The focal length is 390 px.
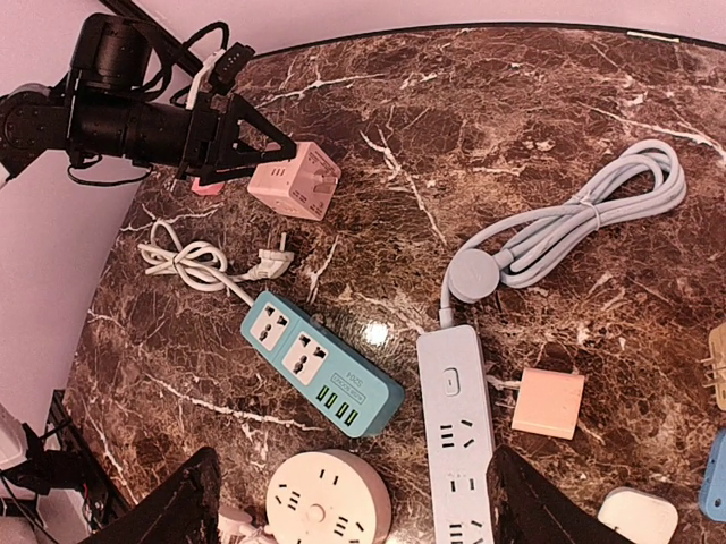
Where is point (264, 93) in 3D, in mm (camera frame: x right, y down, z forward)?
(-130, -266, 525)

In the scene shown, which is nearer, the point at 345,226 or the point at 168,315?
the point at 345,226

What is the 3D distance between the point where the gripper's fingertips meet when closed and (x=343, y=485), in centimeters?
19.3

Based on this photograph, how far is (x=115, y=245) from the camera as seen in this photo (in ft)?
2.00

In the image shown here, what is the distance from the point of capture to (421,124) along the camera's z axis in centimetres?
36.7

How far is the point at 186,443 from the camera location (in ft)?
1.24

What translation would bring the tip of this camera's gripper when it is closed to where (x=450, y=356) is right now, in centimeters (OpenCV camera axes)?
(6.6, 0.5, 16.1)

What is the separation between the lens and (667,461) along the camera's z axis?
17.9cm

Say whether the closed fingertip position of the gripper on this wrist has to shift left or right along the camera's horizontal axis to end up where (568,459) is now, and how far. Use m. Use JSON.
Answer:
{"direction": "right", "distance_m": 0.147}

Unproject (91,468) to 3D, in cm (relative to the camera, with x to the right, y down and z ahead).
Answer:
(-39.4, 29.6, 44.3)

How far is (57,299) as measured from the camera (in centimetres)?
57.9

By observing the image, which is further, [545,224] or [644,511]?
[545,224]

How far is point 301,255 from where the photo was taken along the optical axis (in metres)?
0.38

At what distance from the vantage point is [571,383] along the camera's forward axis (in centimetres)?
21.1

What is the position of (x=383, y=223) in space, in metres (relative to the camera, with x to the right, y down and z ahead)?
(0.028, -0.044, 0.349)

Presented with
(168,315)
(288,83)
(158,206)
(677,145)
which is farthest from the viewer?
(158,206)

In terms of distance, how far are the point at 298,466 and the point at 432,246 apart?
0.21m

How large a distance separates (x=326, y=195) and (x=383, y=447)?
240mm

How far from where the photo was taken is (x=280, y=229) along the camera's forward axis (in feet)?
1.35

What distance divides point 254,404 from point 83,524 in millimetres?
451

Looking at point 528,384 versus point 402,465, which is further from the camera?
point 402,465

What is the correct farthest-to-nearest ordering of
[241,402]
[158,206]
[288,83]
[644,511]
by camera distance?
[158,206] → [288,83] → [241,402] → [644,511]

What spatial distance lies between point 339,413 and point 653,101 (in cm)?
38.5

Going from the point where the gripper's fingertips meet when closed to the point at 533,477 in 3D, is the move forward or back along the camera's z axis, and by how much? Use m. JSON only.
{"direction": "back", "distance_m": 0.022}

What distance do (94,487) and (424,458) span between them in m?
0.50

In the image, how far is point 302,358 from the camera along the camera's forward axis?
309mm

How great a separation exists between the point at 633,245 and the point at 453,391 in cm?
17.4
